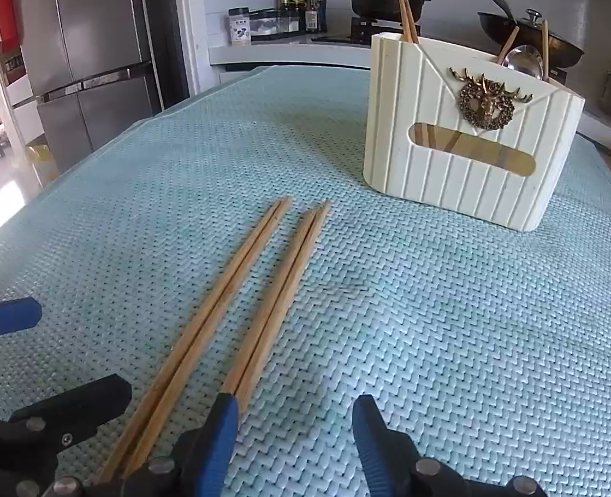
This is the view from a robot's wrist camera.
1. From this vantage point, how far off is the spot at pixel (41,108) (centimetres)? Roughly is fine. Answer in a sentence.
I'd estimate 107cm.
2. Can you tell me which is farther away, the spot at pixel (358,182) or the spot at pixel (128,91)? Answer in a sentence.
That's the spot at pixel (128,91).
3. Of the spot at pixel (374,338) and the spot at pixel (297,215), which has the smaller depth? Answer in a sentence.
It's the spot at pixel (374,338).
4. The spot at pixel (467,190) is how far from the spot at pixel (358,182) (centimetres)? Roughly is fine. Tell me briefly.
Around 9cm.
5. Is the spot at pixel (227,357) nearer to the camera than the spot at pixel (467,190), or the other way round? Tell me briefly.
Going with the spot at pixel (227,357).
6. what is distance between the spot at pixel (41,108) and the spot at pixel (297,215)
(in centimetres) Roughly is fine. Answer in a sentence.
That's roughly 158cm.
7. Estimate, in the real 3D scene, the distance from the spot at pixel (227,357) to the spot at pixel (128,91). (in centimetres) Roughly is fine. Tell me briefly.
Straight line: 104cm.
